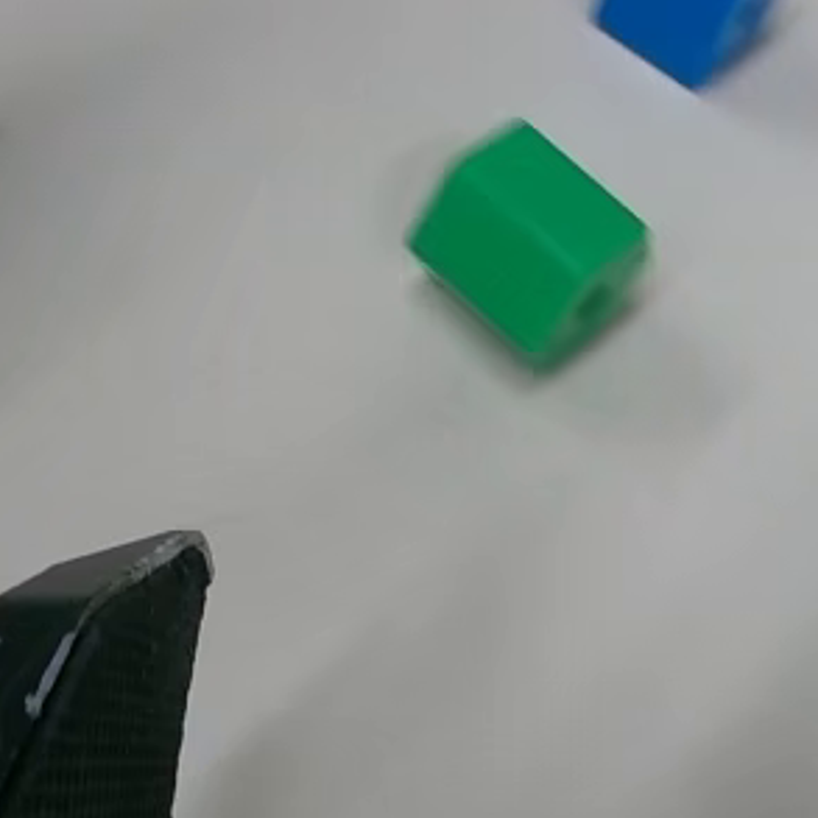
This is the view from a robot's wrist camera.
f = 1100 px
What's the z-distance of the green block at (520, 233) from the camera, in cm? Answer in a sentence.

Seen from the camera, the green block at (520, 233) lies at a depth of 17 cm.

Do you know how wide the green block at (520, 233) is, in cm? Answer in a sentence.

Edge to edge, the green block at (520, 233) spans 4 cm.

